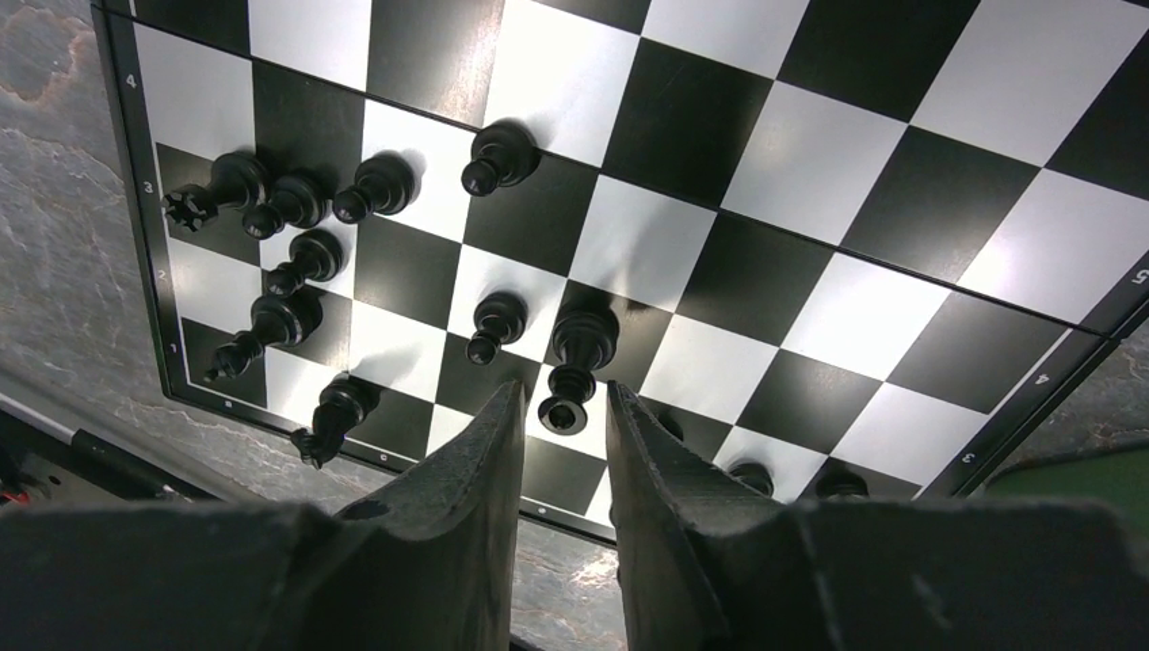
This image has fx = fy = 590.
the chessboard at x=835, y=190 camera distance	140 mm.
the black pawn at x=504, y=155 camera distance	142 mm.
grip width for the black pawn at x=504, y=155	15 mm.
